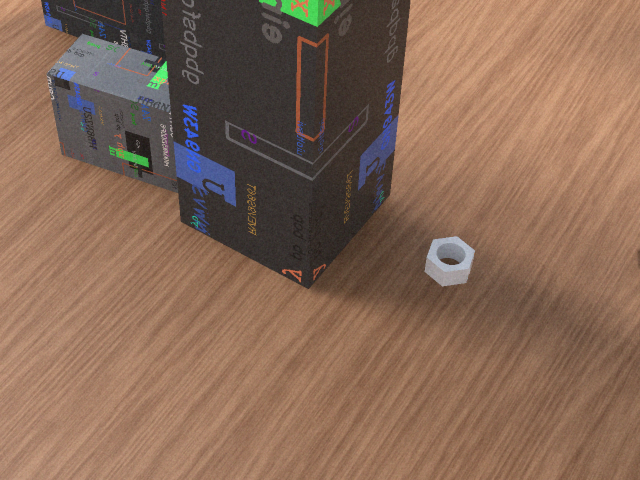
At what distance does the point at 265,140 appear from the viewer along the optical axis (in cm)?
46.4

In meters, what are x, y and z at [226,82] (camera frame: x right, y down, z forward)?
(-0.036, -0.061, 0.454)

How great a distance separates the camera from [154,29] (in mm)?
591

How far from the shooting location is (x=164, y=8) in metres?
0.447

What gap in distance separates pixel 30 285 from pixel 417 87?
0.223 meters

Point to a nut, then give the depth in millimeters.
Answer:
(453, 252), 526 millimeters

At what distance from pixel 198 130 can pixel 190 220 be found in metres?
0.061

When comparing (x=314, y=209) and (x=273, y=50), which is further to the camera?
(x=314, y=209)

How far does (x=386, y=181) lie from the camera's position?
0.541 metres

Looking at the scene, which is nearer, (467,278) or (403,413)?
(403,413)

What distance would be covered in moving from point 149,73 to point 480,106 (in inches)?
6.83

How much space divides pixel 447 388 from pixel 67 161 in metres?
0.216

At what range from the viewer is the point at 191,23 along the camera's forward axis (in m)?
0.444

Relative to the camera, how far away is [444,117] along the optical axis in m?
0.592

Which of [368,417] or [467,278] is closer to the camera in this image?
[368,417]

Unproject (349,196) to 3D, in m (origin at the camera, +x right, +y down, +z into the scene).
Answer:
(0.013, -0.019, 0.508)

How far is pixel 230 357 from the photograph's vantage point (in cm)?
49.0

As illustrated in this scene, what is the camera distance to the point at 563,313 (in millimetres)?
511
